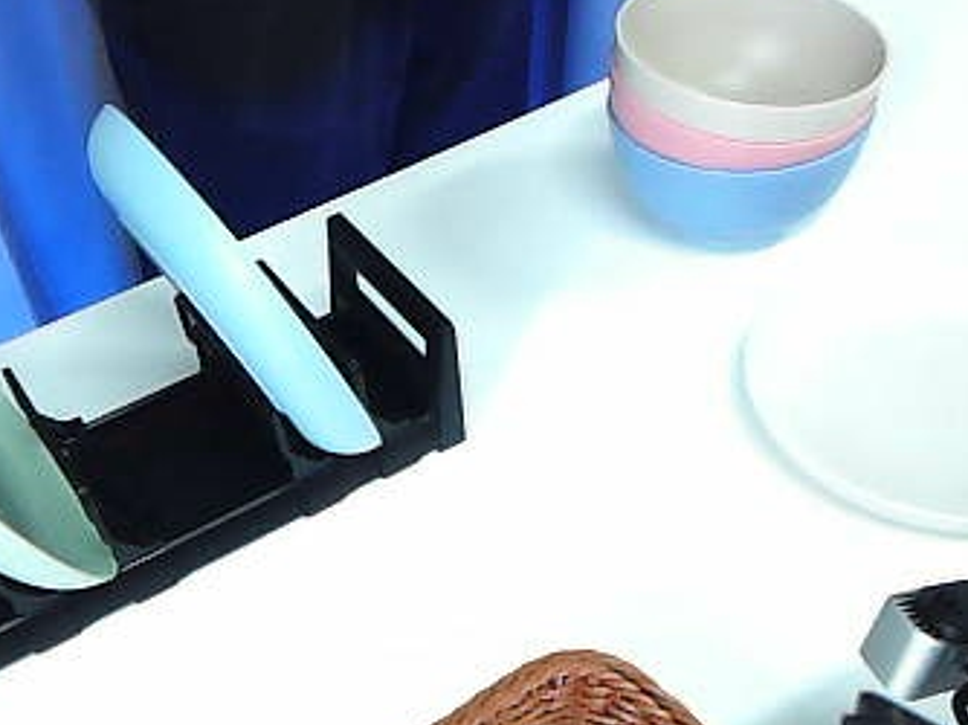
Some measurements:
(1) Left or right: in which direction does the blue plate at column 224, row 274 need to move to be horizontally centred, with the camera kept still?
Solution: Right
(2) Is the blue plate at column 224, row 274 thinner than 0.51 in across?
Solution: No
